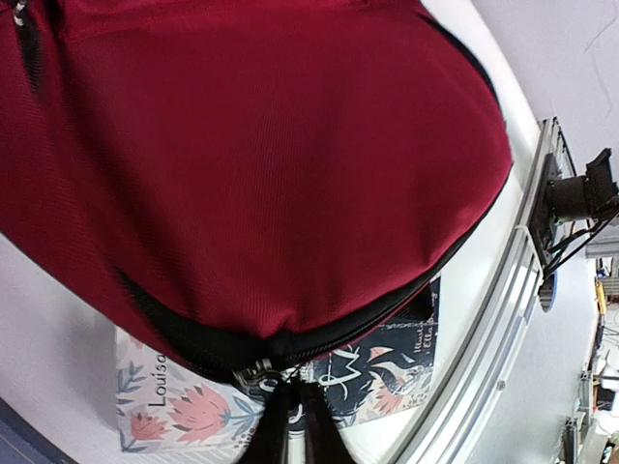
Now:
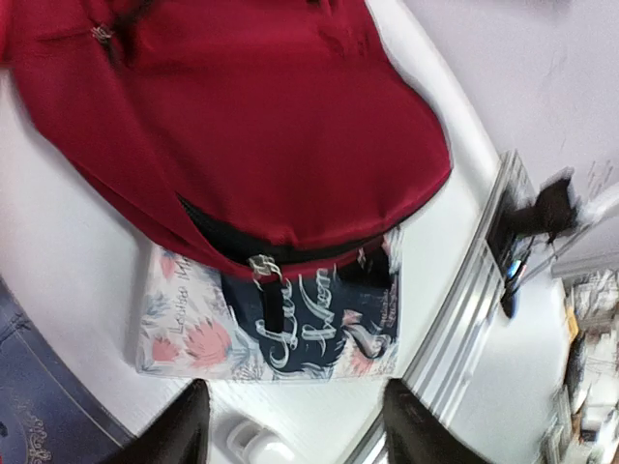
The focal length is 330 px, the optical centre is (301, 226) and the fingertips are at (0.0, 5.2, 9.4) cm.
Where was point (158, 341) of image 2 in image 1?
[137, 419]
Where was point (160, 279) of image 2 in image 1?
[132, 349]
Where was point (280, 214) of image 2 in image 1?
[279, 283]
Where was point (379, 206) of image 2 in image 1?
[422, 244]
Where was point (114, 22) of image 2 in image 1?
out of view
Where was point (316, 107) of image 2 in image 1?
[331, 76]
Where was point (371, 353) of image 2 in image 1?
[401, 389]
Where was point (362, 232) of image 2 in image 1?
[397, 289]
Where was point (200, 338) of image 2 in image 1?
[189, 409]
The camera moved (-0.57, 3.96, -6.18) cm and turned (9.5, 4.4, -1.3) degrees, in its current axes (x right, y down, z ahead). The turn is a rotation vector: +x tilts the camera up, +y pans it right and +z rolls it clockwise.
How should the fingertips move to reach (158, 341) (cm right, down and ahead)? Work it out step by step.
In image 1: (137, 419)
Lens distortion: too large to triangulate
Depth by eye: about 15.6 cm
Right of the camera: about -7.6 cm
Down from the camera: about 6.1 cm
From the fingertips = (right, down, depth) - fingertips = (-7.6, 6.1, 15.6) - (0.0, 5.2, 9.4) = (-7.6, 0.9, 6.2) cm
Between the fingers? no
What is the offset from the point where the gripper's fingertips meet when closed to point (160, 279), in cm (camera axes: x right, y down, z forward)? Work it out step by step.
In image 1: (132, 349)
Lens distortion: too large to triangulate
Depth by eye: about 16.4 cm
Right of the camera: about -7.6 cm
Down from the camera: about 2.9 cm
From the fingertips = (right, down, depth) - fingertips = (-7.6, 2.9, 16.4) - (0.0, 5.2, 9.4) = (-7.6, -2.3, 7.0) cm
Between the fingers? no
